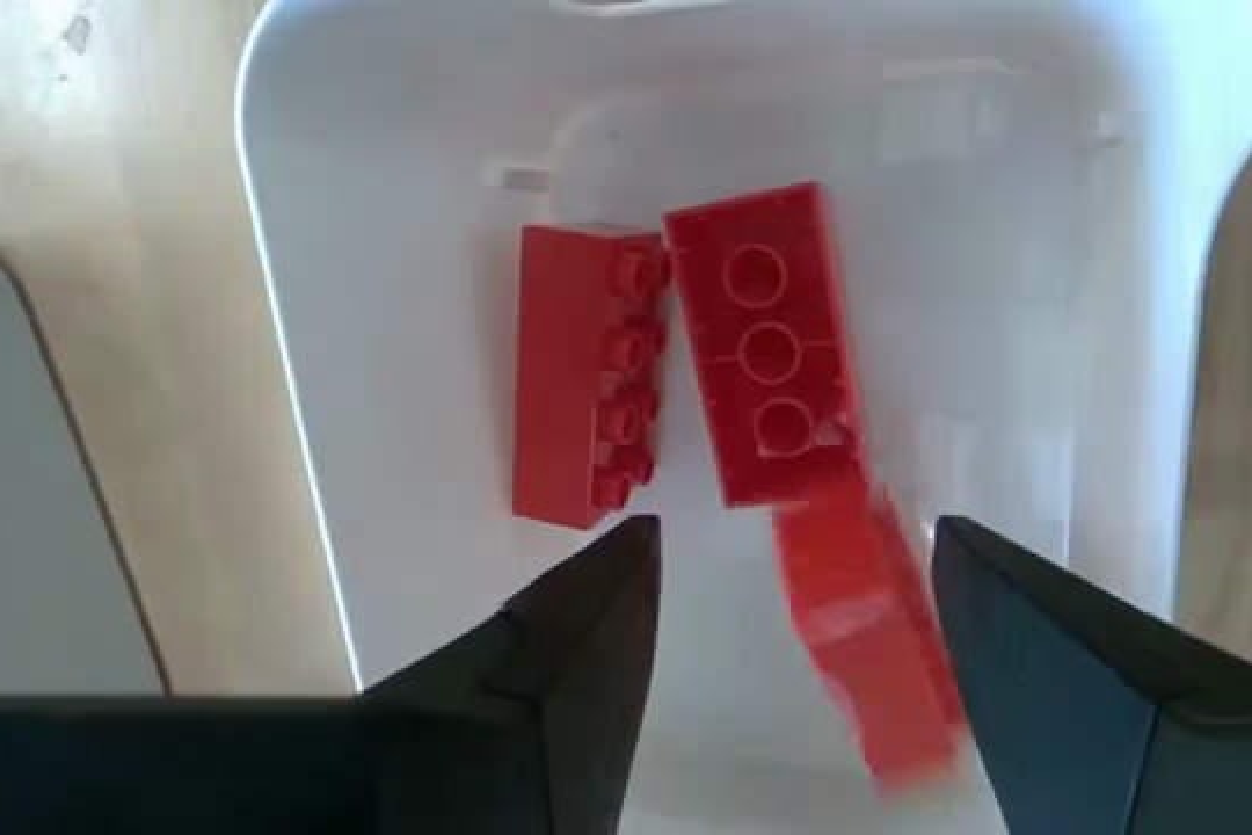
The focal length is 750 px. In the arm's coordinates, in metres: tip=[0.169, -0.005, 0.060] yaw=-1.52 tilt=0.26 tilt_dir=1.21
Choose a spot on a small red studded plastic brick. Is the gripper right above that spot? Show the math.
Small red studded plastic brick: at (852, 571)
Spot straight below the gripper: (847, 456)
Gap right in the image ≈ 0.003 m
Gap up in the image ≈ -0.023 m
Image right, in the arm's axes = (cos(yaw), sin(yaw)) = (cos(-1.52), sin(-1.52)) = (0.051, -0.999)
Image up, in the arm's axes = (-sin(yaw), cos(yaw)) = (0.999, 0.051)
Move = gap right × image right + gap up × image up = 0.003 × (0.051, -0.999) + (-0.023) × (0.999, 0.051) = (-0.023, -0.004) m
Goal = tip + move = (0.169, -0.005) + (-0.023, -0.004) = (0.146, -0.009) m
Length of the move = √((-0.023)² + (-0.004)²) = 0.023 m
Lined up (within 0.02 m)? 0.023 ≥ 0.02, so no
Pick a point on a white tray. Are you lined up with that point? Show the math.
White tray: at (1025, 135)
Spot straight below the gripper: (847, 456)
Gap right in the image ≈ 0.033 m
Gap up in the image ≈ 0.065 m
Image right, in the arm's axes = (cos(yaw), sin(yaw)) = (cos(-1.52), sin(-1.52)) = (0.051, -0.999)
Image up, in the arm's axes = (-sin(yaw), cos(yaw)) = (0.999, 0.051)
Move = gap right × image right + gap up × image up = 0.033 × (0.051, -0.999) + 0.065 × (0.999, 0.051) = (0.067, -0.030) m
Goal = tip + move = (0.169, -0.005) + (0.067, -0.030) = (0.236, -0.035) m
Length of the move = √(0.067² + (-0.030)²) = 0.073 m
Lined up (within 0.02 m)? 0.073 ≥ 0.02, so no
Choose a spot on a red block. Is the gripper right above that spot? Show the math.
Red block: at (592, 267)
Spot straight below the gripper: (847, 456)
Gap right in the image ≈ -0.052 m
Gap up in the image ≈ 0.039 m
Image right, in the arm's axes = (cos(yaw), sin(yaw)) = (cos(-1.52), sin(-1.52)) = (0.051, -0.999)
Image up, in the arm's axes = (-sin(yaw), cos(yaw)) = (0.999, 0.051)
Move = gap right × image right + gap up × image up = -0.052 × (0.051, -0.999) + 0.039 × (0.999, 0.051) = (0.036, 0.054) m
Goal = tip + move = (0.169, -0.005) + (0.036, 0.054) = (0.205, 0.049) m
Length of the move = √(0.036² + 0.054²) = 0.065 m
Lined up (within 0.02 m)? 0.065 ≥ 0.02, so no
